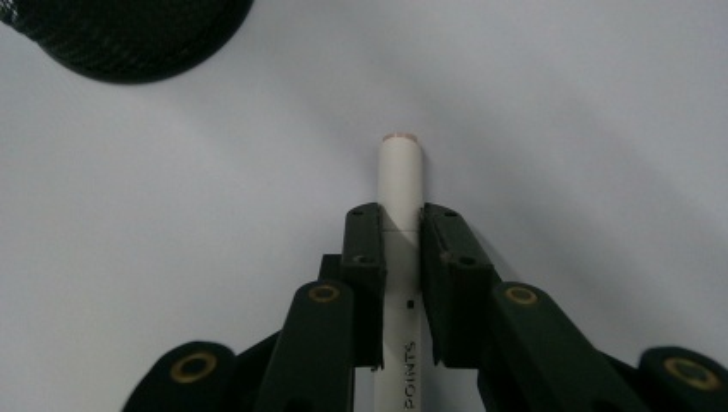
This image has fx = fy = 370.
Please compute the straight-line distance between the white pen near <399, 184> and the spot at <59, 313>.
roughly 4.4 inches
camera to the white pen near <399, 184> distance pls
roughly 3.6 inches
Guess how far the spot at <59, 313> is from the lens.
roughly 4.5 inches
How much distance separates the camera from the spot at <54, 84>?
roughly 4.9 inches
